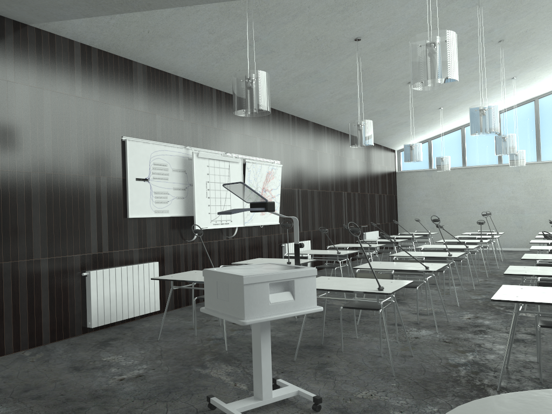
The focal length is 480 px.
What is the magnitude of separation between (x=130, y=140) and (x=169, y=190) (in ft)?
2.90

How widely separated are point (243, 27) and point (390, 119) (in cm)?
682

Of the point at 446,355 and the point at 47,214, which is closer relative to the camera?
the point at 446,355

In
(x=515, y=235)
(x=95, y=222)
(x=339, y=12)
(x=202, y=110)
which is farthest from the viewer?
(x=515, y=235)

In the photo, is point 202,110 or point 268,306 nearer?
point 268,306

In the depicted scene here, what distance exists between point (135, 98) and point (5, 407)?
12.7 ft

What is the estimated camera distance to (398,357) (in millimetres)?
4189

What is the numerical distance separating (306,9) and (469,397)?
189 inches

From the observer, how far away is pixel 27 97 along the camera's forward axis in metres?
4.80

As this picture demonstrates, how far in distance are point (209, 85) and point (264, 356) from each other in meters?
5.19

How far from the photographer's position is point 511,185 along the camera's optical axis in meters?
14.0

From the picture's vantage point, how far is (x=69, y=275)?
5.13 m

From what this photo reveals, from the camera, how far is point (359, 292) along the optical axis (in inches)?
148

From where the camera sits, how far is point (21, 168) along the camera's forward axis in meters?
4.70

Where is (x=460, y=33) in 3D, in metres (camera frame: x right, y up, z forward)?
(3.10, 2.92, 8.06)

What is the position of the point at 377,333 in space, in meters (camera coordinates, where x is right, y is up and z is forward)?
(1.06, -1.32, 4.98)

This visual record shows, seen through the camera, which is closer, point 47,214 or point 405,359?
point 405,359

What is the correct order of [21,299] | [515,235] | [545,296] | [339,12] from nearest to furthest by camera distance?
[545,296] < [21,299] < [339,12] < [515,235]

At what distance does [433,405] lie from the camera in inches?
124

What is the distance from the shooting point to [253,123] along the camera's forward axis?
8.39 m

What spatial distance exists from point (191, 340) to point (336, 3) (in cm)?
447

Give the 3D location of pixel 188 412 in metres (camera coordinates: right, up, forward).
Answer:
(-0.58, -1.36, 3.16)

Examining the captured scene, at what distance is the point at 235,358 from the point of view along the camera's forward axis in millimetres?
4284
